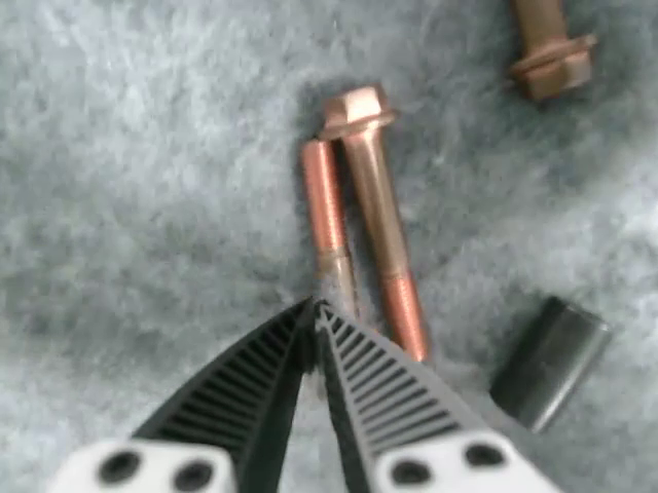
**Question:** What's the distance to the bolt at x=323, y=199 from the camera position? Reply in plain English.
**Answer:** The bolt at x=323, y=199 sits 11.9 cm from the camera.

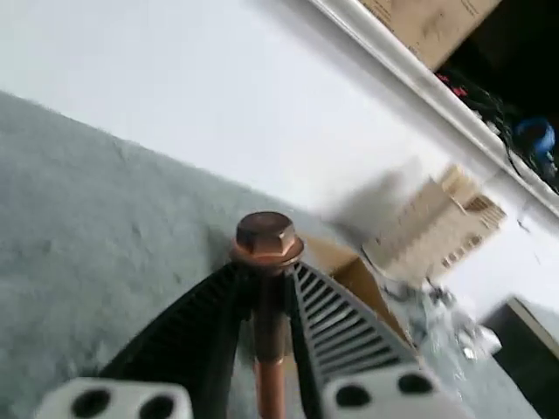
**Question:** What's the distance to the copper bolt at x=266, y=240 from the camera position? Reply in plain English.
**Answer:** The copper bolt at x=266, y=240 sits 11.6 cm from the camera.

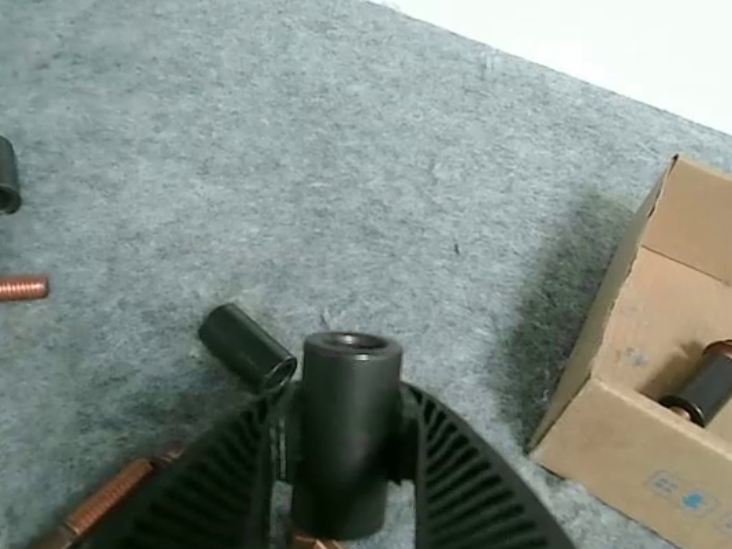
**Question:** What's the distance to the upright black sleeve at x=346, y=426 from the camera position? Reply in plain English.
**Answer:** The upright black sleeve at x=346, y=426 sits 11.9 cm from the camera.

